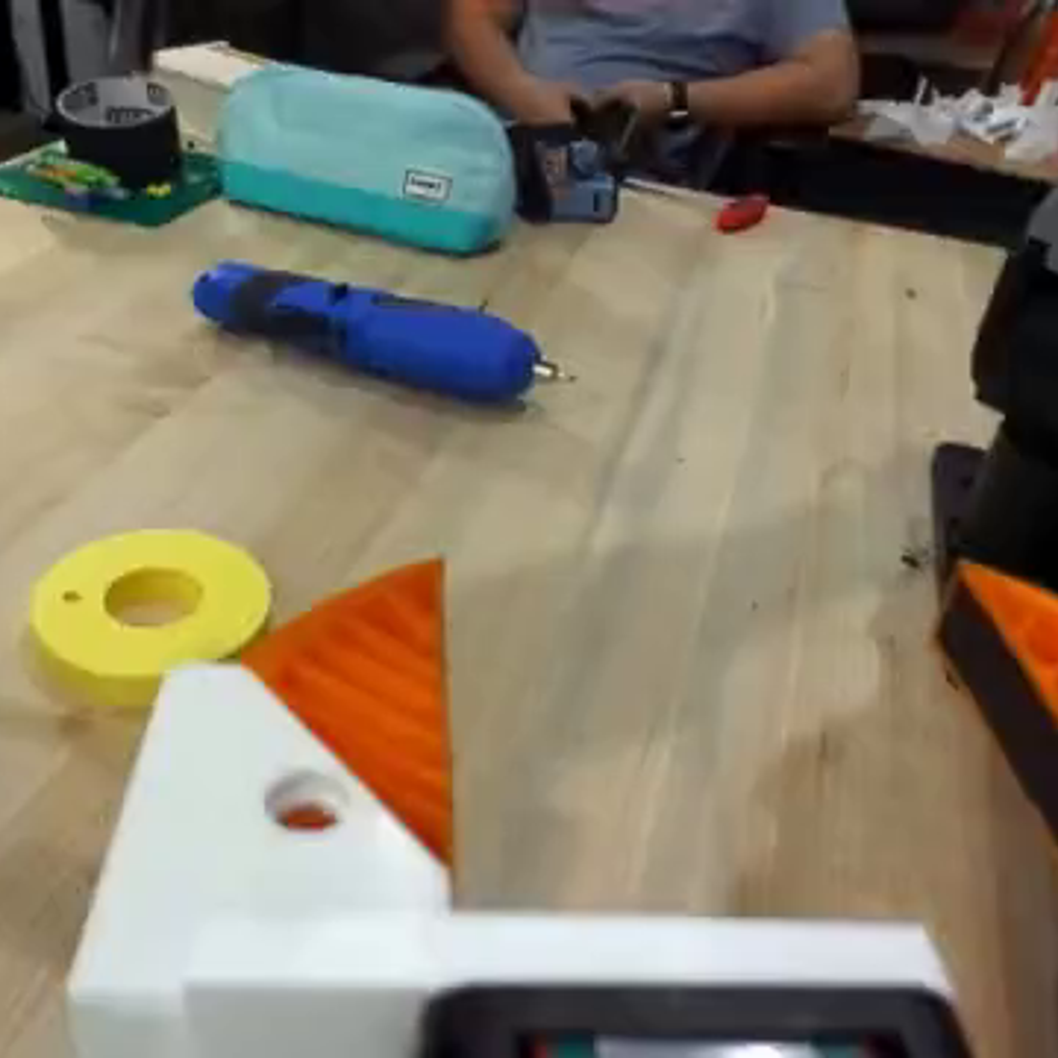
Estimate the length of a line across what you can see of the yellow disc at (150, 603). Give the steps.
Actual size ≈ 9.0 cm
Edges: (45, 665), (243, 549)
Size in the image = sqrt((243 - 45)^2 + (665 - 549)^2) = 229 px
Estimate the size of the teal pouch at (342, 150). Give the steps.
Actual size ≈ 22.3 cm
Edges: (223, 127), (514, 185)
Size in the image = sqrt((514 - 223)^2 + (185 - 127)^2) = 297 px
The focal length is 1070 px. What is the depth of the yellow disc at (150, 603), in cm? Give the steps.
Depth = focal length * actual size / size in the image = 1070 * 9.0 / 229 = 42.1 cm
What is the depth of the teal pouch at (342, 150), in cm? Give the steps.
Depth = focal length * actual size / size in the image = 1070 * 22.3 / 297 = 80.3 cm
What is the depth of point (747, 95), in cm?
145.2
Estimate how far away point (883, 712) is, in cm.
41.9
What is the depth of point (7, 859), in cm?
32.9
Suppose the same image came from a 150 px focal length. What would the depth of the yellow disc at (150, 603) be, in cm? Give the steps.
Depth = focal length * actual size / size in the image = 150 * 9.0 / 229 = 5.9 cm
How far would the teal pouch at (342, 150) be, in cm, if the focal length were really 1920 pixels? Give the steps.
Depth = focal length * actual size / size in the image = 1920 * 22.3 / 297 = 144.2 cm
